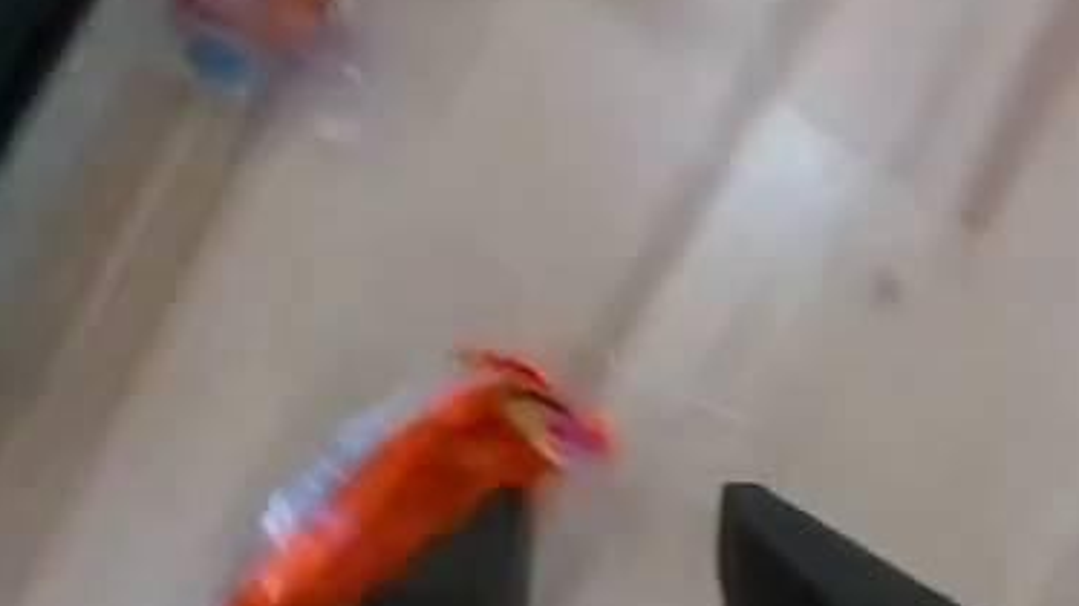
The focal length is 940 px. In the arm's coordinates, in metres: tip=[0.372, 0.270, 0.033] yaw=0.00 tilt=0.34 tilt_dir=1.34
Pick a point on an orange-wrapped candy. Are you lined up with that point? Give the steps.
Orange-wrapped candy: pixel (483, 437)
Spot straight below the gripper: (594, 481)
Error right in the picture ≈ -0.018 m
Error up in the picture ≈ 0.008 m
Picture right, in the arm's axes = (cos(yaw), sin(yaw)) = (cos(0.00), sin(0.00)) = (1.000, 0.000)
Picture up, in the arm's axes = (-sin(yaw), cos(yaw)) = (0.000, 1.000)
Move = error right × picture right + error up × picture up = -0.018 × (1.000, 0.000) + 0.008 × (0.000, 1.000) = (-0.018, 0.008) m
Goal = tip + move = (0.372, 0.270) + (-0.018, 0.008) = (0.354, 0.278) m
Length of the move = √((-0.018)² + 0.008²) = 0.01970 m
Lined up (within 0.02 m)? 0.01970 < 0.02, so yes
